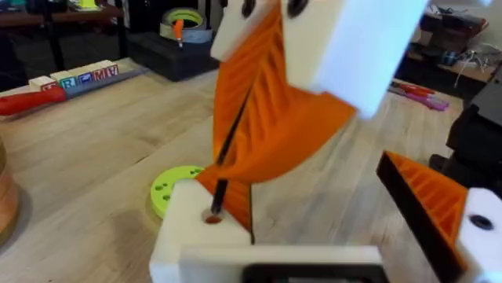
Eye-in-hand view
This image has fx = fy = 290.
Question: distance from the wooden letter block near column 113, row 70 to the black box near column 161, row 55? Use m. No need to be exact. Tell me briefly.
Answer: It's about 0.10 meters.

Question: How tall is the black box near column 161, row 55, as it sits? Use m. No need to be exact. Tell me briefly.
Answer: I'd say 0.06 meters.

